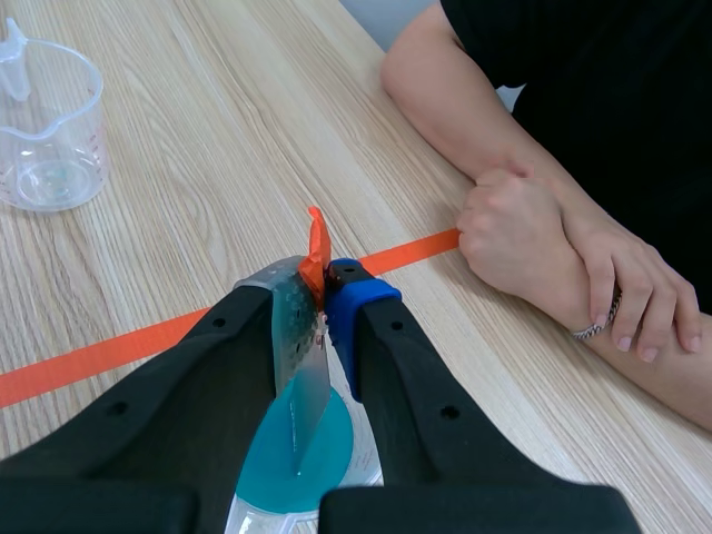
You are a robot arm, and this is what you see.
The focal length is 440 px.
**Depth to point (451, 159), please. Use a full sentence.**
Point (451, 159) is at a depth of 18.3 inches.

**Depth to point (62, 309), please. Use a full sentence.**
Point (62, 309) is at a depth of 10.9 inches.

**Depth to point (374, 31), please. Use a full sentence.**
Point (374, 31) is at a depth of 31.1 inches.

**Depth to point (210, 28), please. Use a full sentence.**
Point (210, 28) is at a depth of 19.7 inches.

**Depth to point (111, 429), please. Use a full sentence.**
Point (111, 429) is at a depth of 2.3 inches.

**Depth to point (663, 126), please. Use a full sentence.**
Point (663, 126) is at a depth of 15.7 inches.

